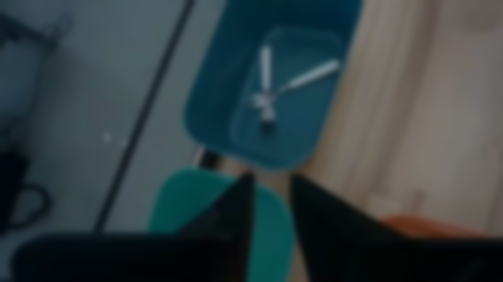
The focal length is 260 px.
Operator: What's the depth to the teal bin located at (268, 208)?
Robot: Maybe 15.6 inches.
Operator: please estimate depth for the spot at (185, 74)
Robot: Roughly 62.6 inches.
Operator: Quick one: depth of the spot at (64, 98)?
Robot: Estimated at 76.3 inches.
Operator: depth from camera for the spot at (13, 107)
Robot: Maybe 82.9 inches.
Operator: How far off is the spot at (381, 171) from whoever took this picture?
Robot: Estimated at 14.3 inches.
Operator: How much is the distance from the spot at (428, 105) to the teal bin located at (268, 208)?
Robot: About 10.9 inches apart.
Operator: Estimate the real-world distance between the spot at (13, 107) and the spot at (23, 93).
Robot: About 5.7 inches, straight-line.
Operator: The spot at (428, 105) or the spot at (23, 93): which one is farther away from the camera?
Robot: The spot at (23, 93) is deeper.
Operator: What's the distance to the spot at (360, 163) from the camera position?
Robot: Its depth is about 14.7 inches.
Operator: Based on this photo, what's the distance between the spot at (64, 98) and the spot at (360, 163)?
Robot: Estimated: 89.8 inches.
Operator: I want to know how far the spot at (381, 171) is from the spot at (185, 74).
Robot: About 57.0 inches, straight-line.
